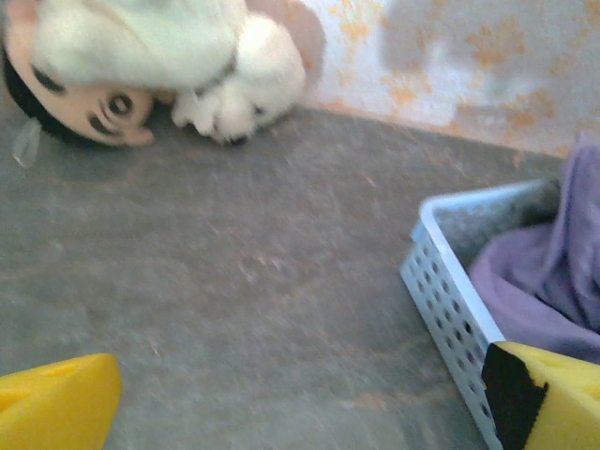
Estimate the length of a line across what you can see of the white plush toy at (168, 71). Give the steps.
True size ~ 22.3 cm
Opposite edges: (40, 71), (304, 71)
Apparent size = 304 - 40 = 264 px
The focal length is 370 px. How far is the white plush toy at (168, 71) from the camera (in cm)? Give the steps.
Depth = focal length * true size / apparent size = 370 * 22.3 / 264 = 31.3 cm
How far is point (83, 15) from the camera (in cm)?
24.5
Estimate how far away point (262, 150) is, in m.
0.381
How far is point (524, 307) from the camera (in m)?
0.222
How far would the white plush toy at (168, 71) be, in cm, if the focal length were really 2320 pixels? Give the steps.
Depth = focal length * true size / apparent size = 2320 * 22.3 / 264 = 196.0 cm
